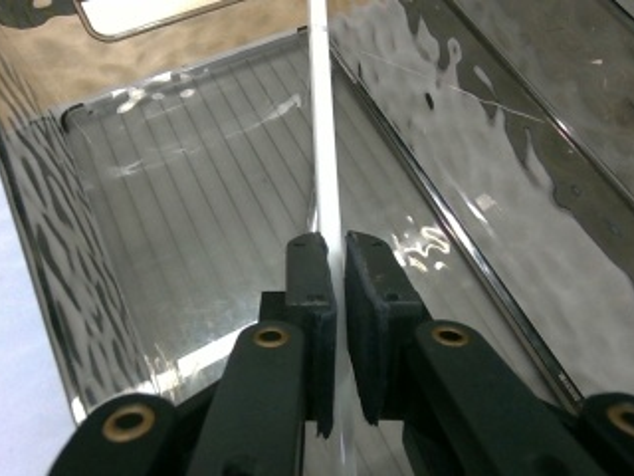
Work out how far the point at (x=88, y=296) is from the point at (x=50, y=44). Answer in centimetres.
From the point at (x=88, y=296) to the point at (x=50, y=44) it is 12.2 cm.
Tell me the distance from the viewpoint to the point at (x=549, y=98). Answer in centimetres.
The point at (x=549, y=98) is at a depth of 19.3 cm.
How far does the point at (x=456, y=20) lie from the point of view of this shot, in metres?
Seen from the camera, the point at (x=456, y=20) lies at a depth of 0.153 m.
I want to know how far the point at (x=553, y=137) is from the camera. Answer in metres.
The depth of the point at (x=553, y=137) is 0.136 m.
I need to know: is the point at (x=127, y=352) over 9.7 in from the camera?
No.
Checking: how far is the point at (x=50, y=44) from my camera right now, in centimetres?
The depth of the point at (x=50, y=44) is 18.1 cm.
